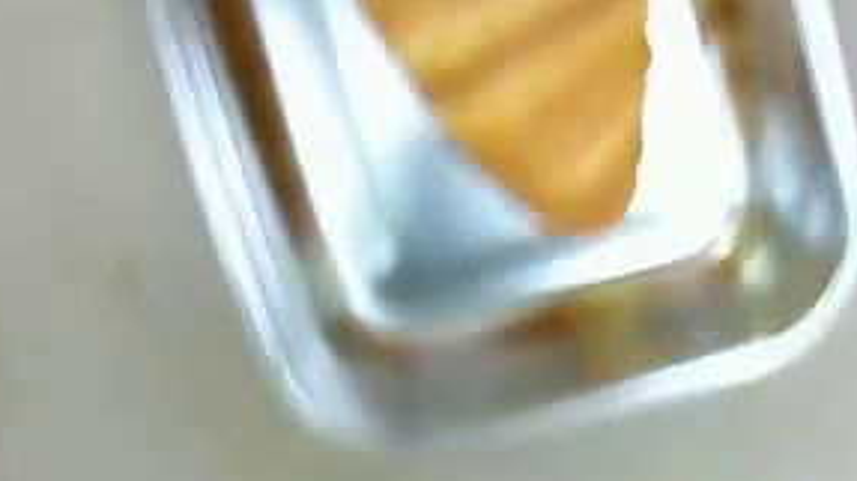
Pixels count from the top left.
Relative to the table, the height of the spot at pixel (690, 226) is 0 inches.
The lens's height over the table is 11 inches.
